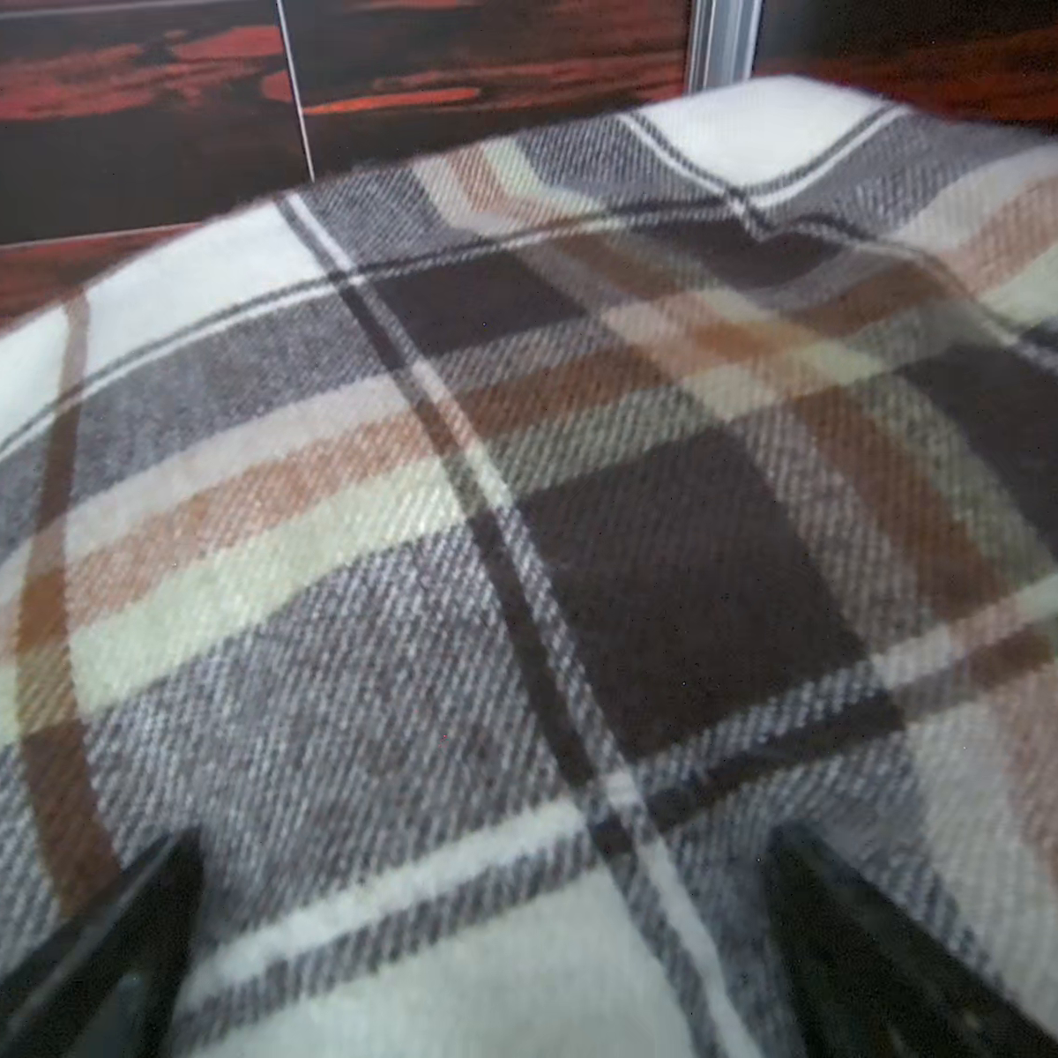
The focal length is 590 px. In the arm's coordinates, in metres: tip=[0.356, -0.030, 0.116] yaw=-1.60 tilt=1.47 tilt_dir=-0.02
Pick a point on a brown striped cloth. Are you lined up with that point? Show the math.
Brown striped cloth: at (617, 490)
Going straight down, the gripper lands at: (463, 864)
Offset right in the picture: about 0.033 m
Offset up in the picture: about 0.049 m
Picture right, in the arm's axes = (cos(yaw), sin(yaw)) = (cos(-1.60), sin(-1.60)) = (-0.029, -1.000)
Picture up, in the arm's axes = (-sin(yaw), cos(yaw)) = (1.000, -0.029)
Move = offset right * picture right + offset up * picture up = 0.033 * (-0.029, -1.000) + 0.049 * (1.000, -0.029) = (0.048, -0.034) m
Target = tip + move = (0.356, -0.030) + (0.048, -0.034) = (0.404, -0.064) m
Distance to move = sqrt(0.048^2 + (-0.034)^2) = 0.059 m
Lined up (within 0.02 m)? 0.059 >= 0.02, so no
